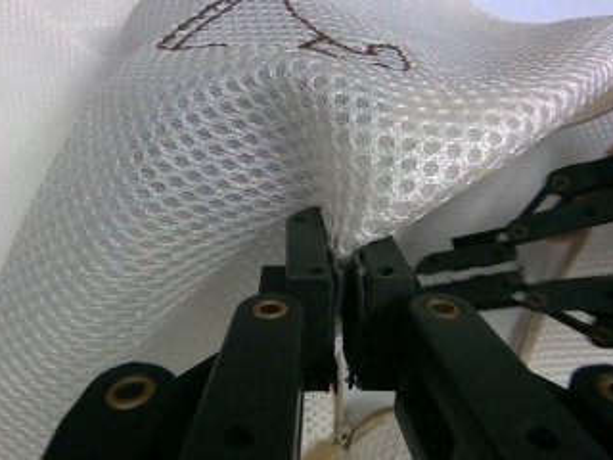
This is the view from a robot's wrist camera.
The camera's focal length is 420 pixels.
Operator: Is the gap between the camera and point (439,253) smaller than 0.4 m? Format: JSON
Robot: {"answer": true}
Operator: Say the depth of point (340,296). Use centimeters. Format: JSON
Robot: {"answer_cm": 9.2}
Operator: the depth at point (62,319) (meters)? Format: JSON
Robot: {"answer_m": 0.122}
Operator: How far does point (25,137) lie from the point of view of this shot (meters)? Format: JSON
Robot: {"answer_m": 0.215}
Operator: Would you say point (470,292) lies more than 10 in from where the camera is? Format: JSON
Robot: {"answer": false}
